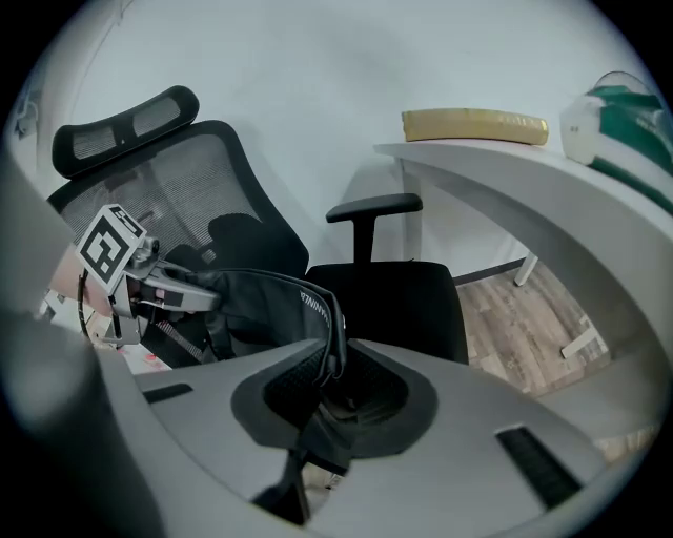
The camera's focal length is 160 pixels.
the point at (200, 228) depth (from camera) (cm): 27.2
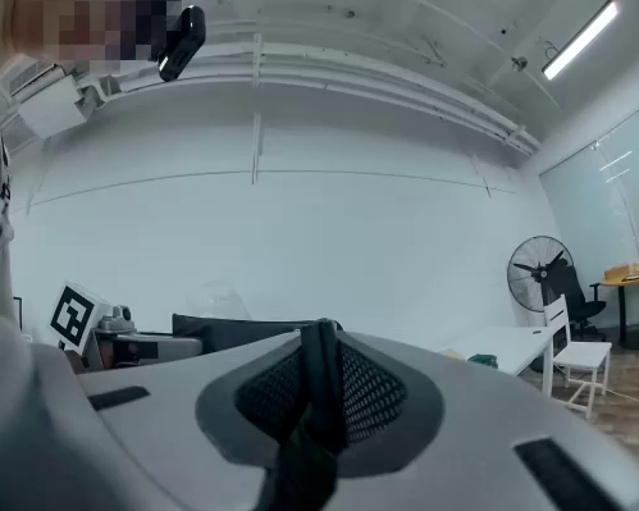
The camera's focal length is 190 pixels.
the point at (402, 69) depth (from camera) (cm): 107.5
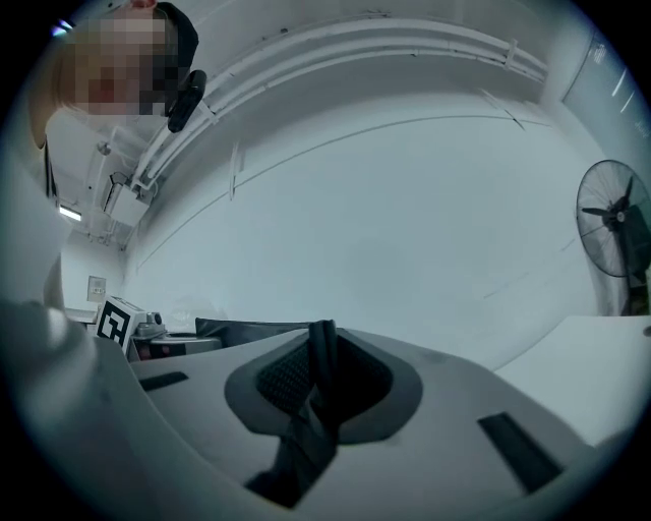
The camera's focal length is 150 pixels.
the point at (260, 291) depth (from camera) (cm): 79.2
